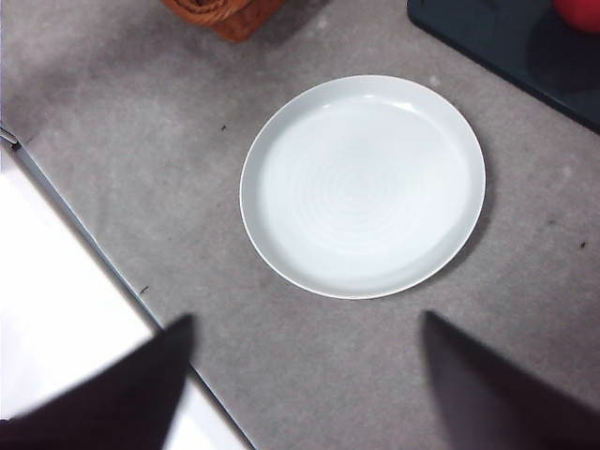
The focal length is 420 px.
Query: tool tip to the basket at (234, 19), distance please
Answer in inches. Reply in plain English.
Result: The distance from the fingertips to the basket is 13.3 inches.
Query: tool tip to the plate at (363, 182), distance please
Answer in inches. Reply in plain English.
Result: The distance from the fingertips to the plate is 8.9 inches.
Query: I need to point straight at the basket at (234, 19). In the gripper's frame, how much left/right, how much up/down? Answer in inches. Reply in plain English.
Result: In the gripper frame, pointing the fingers straight at the basket at (234, 19) calls for a shift of 2.5 inches left and 4.1 inches up.
